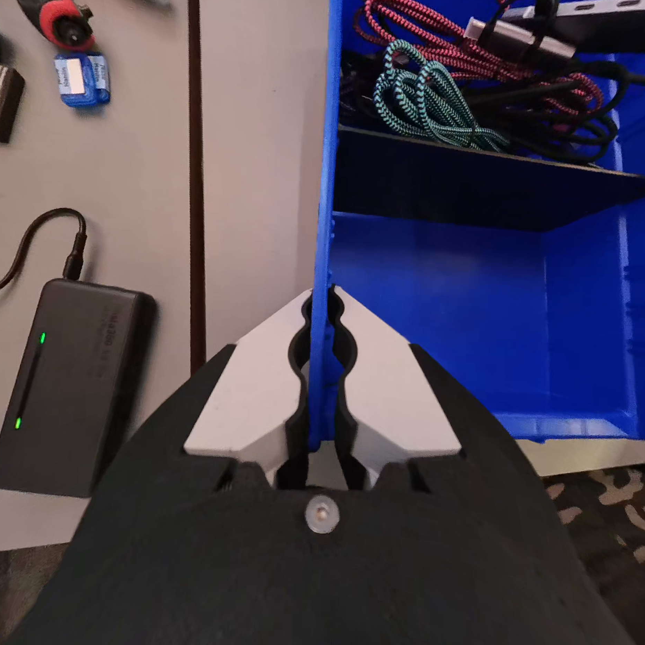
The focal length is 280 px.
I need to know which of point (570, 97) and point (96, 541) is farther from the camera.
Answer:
point (570, 97)
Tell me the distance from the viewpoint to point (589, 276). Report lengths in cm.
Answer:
19.6
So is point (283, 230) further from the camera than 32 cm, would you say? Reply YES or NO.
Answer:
NO
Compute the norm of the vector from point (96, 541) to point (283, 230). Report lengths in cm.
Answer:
18.6
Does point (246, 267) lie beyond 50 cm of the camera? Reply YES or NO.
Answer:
NO
